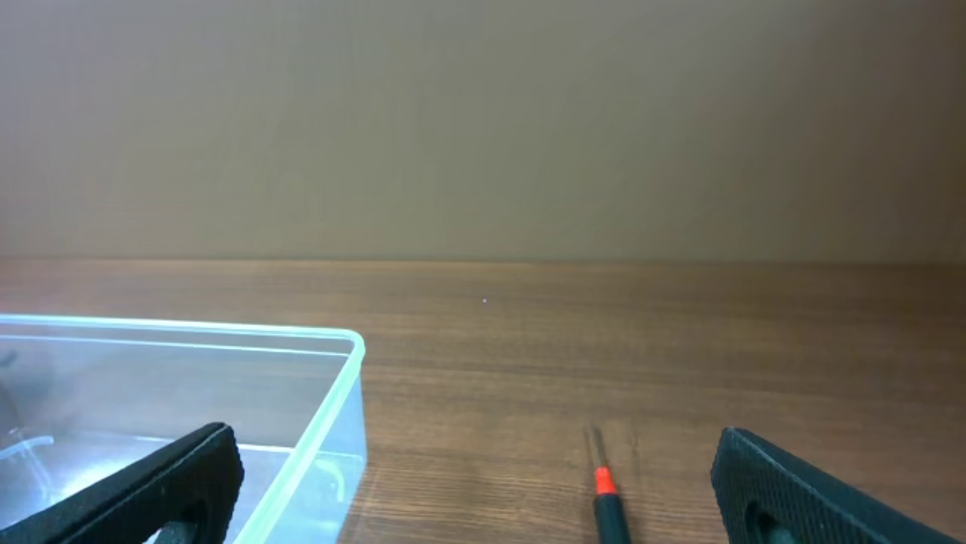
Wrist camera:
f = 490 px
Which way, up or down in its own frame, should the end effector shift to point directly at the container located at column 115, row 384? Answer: Down
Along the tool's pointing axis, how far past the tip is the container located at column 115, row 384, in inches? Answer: 8.8 inches
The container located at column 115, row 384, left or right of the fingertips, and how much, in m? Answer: Left: 0.275 meters
